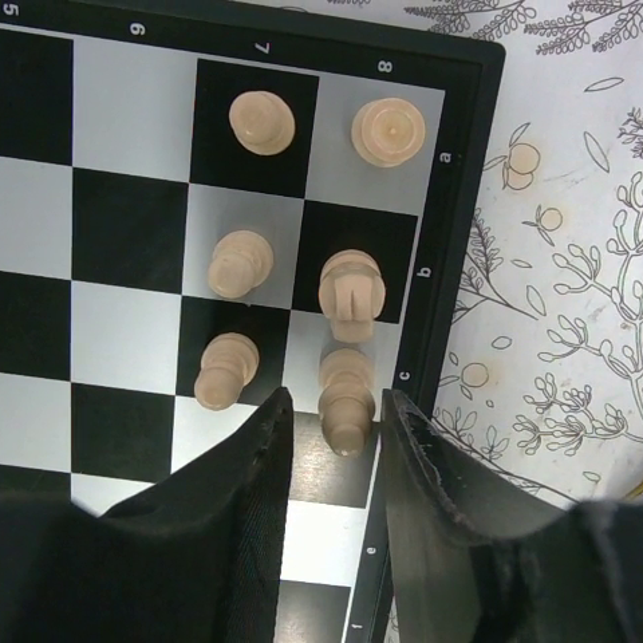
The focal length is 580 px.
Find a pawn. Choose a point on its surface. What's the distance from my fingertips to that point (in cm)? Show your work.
Where the fingertips would meet: at (338, 399), depth ≈ 14.9 cm
Pawn: at (228, 371), depth ≈ 15.0 cm
Forward = object depth - fingertip depth = 15.0 - 14.9 = 0.1 cm
Right of the fingertips ≈ -2.8 cm
Down from the fingertips ≈ -0.7 cm
Distance = √(forward² + right² + down²) = √(0.1² + (-2.8)² + (-0.7)²) = 2.9 cm
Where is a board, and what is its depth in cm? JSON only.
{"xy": [15, 180], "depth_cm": 15.6}
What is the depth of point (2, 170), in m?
0.156
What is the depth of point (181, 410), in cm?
17.7
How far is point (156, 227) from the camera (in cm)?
16.1
